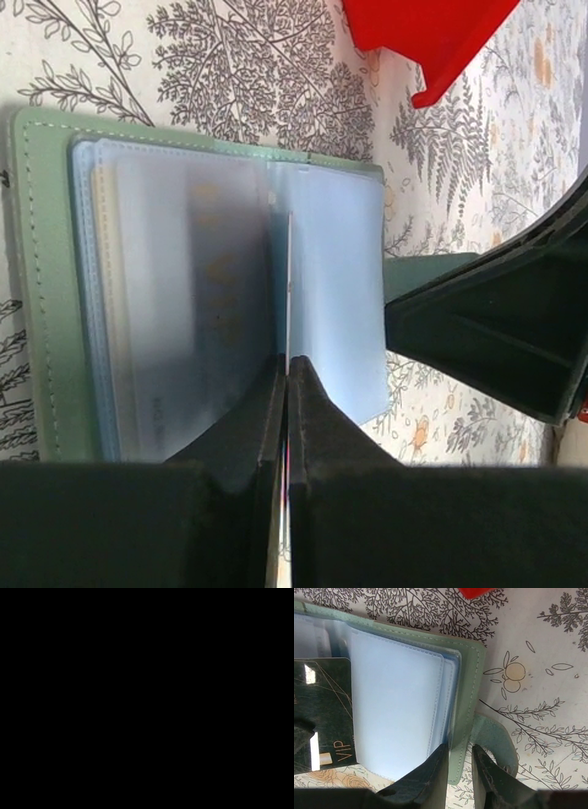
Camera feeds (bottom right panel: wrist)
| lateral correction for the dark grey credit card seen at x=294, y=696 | left |
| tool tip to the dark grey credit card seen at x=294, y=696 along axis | 0.013 m |
